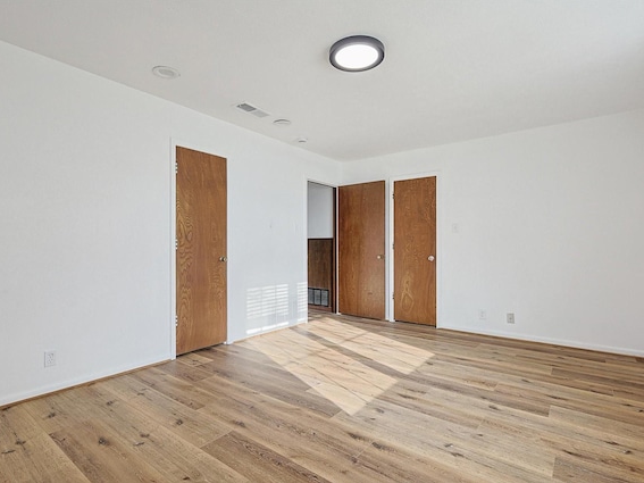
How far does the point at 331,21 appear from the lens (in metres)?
2.16

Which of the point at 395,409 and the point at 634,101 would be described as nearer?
the point at 395,409

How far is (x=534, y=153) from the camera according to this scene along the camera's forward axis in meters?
4.22

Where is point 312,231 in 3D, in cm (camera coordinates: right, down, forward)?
(-17, -19, 624)

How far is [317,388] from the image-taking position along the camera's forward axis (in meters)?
2.74

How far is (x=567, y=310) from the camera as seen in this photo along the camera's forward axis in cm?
402

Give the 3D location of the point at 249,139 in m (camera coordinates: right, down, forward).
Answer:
(-0.90, -1.26, 4.22)

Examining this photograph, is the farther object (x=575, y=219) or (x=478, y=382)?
(x=575, y=219)

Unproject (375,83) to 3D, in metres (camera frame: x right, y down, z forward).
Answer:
(0.45, -1.36, 3.00)

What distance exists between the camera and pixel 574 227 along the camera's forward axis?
3998 millimetres

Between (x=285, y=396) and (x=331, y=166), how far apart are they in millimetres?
3923

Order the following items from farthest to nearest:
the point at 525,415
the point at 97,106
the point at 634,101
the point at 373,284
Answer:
the point at 373,284
the point at 634,101
the point at 97,106
the point at 525,415

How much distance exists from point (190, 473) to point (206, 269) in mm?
2259

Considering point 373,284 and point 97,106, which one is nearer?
point 97,106

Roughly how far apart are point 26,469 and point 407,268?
14.6 feet

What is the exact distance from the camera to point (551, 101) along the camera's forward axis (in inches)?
136

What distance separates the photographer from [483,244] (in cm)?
457

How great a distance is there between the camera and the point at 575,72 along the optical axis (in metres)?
2.88

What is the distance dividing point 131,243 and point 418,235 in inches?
145

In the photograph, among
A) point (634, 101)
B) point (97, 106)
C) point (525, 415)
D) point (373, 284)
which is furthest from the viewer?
point (373, 284)

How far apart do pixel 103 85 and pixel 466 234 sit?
14.3 ft

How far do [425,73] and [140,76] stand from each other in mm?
2358

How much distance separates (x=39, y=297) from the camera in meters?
2.48
